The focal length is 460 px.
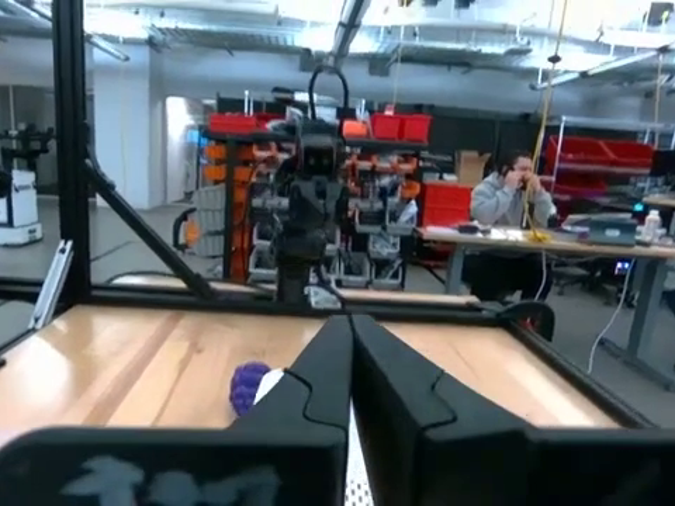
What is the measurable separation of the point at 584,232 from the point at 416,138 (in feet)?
3.418

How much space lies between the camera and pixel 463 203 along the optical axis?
2.590 meters

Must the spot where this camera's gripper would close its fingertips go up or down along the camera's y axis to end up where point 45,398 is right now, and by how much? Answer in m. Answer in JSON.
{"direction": "down", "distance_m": 0.134}

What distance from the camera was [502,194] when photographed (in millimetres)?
2623

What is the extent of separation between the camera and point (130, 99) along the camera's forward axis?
476.4cm

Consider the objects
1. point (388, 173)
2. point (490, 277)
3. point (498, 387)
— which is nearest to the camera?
point (498, 387)

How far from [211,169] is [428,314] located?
7.558ft

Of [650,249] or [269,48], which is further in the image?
[269,48]

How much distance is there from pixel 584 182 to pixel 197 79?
3.989 m

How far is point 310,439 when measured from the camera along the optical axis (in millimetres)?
34

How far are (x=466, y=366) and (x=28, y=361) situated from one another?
563 millimetres

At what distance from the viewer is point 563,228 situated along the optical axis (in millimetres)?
2630

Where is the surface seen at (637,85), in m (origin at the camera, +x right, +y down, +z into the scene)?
(3.062, -1.722, 4.872)

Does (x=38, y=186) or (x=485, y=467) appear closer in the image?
(x=485, y=467)

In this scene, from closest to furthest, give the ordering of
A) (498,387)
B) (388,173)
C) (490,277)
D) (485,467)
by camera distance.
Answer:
1. (485,467)
2. (498,387)
3. (388,173)
4. (490,277)

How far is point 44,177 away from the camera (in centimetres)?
375.8

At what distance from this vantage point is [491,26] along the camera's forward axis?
435.7 cm

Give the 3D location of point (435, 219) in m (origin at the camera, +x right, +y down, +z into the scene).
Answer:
(0.529, -0.181, 2.539)

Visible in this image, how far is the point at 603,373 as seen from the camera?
278.1 centimetres

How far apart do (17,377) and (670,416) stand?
279.6 cm

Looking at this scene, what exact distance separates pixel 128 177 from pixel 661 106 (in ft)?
18.146

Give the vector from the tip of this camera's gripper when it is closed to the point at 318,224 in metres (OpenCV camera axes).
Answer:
(-0.027, -0.054, 0.452)

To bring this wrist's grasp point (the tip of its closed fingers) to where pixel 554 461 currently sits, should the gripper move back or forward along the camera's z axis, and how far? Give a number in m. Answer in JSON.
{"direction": "back", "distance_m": 0.074}

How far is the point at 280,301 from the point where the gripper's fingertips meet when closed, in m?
0.670

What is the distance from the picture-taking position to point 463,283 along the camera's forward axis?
8.888 feet

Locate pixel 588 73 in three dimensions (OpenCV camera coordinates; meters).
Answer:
(2.502, -1.797, 4.729)

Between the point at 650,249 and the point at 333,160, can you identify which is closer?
the point at 333,160
